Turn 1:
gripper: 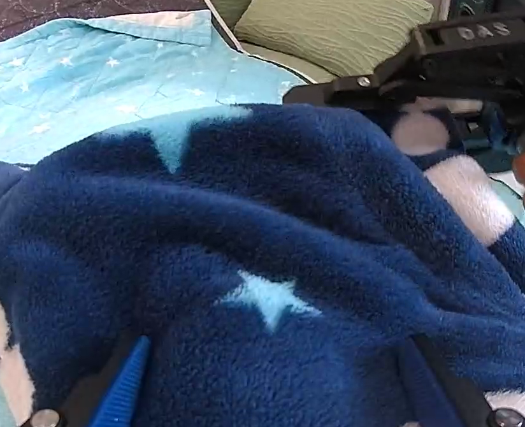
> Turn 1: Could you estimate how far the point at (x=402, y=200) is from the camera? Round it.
13 centimeters
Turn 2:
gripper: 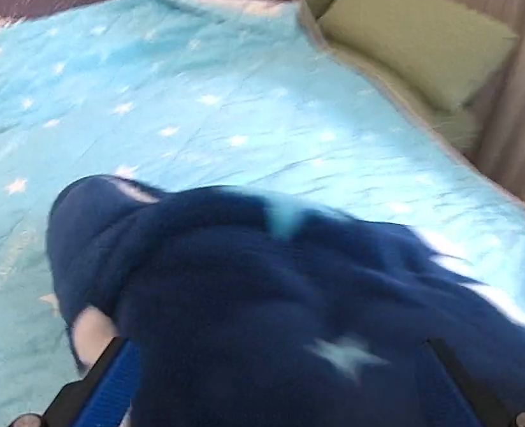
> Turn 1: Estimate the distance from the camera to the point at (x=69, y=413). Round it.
7 centimeters
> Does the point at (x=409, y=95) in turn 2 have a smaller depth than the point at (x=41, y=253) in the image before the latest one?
nope
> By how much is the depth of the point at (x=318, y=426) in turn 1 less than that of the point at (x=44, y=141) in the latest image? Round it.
29 centimeters
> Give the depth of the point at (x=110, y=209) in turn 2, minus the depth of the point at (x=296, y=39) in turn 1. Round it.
-74 centimeters
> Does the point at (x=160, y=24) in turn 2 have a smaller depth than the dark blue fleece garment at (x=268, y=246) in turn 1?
nope
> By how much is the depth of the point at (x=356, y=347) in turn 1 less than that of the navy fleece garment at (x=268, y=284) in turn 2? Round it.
3 centimeters
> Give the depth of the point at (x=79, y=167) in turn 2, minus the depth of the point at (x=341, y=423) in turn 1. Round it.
26 centimeters
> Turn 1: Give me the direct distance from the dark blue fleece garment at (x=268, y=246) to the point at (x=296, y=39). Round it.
93 centimeters
